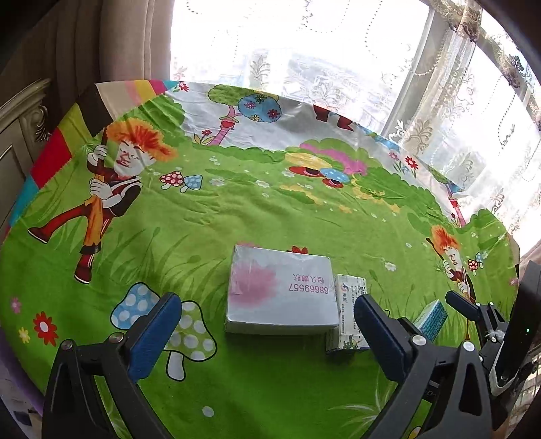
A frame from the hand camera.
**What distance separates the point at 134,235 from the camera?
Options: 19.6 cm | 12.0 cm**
19.6 cm

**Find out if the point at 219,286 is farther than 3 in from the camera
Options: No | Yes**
Yes

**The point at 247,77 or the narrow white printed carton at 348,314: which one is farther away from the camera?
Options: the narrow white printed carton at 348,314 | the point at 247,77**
the point at 247,77

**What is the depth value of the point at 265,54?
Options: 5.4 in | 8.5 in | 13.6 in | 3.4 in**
13.6 in

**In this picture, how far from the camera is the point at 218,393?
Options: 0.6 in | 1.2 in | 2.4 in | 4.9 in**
4.9 in

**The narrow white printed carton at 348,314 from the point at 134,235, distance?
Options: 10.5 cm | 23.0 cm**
23.0 cm

